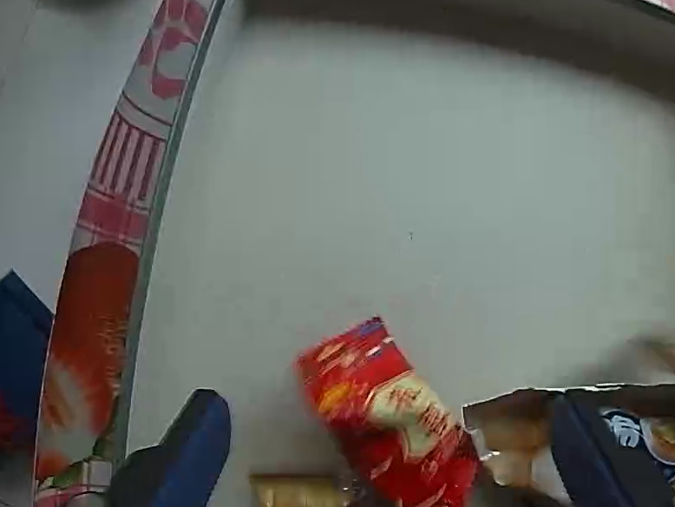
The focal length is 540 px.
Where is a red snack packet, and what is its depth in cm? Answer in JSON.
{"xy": [389, 421], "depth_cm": 14.7}
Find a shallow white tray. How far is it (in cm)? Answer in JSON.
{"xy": [505, 159], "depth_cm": 20.0}
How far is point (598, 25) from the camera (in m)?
0.202
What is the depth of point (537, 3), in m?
0.198
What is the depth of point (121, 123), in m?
0.165
